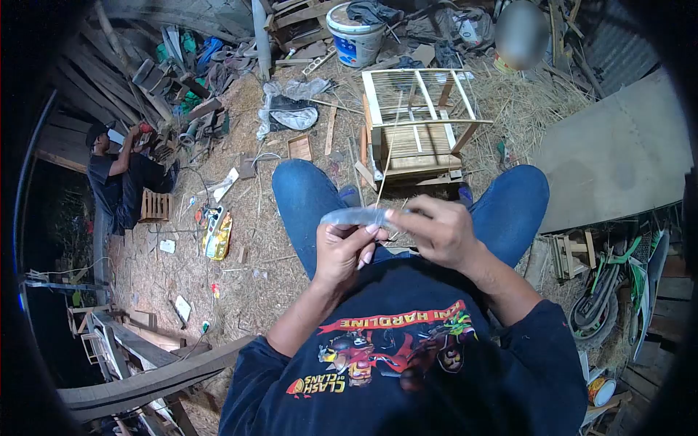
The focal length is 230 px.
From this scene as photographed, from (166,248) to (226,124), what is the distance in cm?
100.9

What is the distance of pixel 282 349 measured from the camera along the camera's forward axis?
0.328 metres

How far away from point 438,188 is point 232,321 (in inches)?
48.50

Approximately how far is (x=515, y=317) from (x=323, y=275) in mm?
329

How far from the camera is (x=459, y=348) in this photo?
0.694 ft

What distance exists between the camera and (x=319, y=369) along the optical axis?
0.766ft

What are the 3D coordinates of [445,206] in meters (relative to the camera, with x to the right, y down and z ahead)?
(0.112, -0.023, 0.271)

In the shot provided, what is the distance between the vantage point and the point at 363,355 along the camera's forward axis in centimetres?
24.6

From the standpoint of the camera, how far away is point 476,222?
1.565ft

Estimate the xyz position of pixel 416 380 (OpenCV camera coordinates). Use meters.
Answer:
(0.063, 0.167, 0.191)

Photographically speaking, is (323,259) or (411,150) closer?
(323,259)

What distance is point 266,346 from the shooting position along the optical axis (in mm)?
335

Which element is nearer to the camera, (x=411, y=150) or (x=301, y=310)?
(x=301, y=310)

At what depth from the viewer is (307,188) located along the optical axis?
1.659 ft

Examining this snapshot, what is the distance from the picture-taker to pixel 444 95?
0.697m

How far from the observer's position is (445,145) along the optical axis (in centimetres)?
73.1

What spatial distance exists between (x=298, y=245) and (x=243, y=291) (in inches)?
29.10

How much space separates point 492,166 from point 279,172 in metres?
0.941

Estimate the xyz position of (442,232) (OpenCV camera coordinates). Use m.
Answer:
(0.101, 0.010, 0.253)

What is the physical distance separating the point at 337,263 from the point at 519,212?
41.4cm
